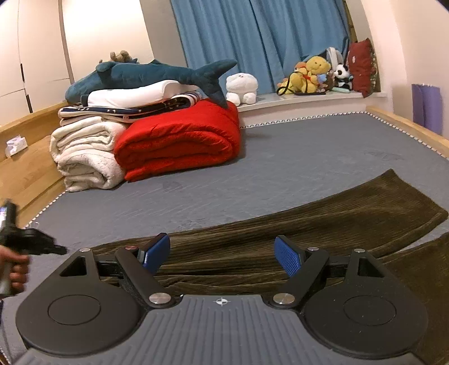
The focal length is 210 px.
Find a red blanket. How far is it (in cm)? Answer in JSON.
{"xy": [201, 134], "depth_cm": 83.4}
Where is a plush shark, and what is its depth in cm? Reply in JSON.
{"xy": [109, 75], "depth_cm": 100.6}
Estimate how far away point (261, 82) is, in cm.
181.9
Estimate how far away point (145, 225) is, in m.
0.63
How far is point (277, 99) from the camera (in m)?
1.31
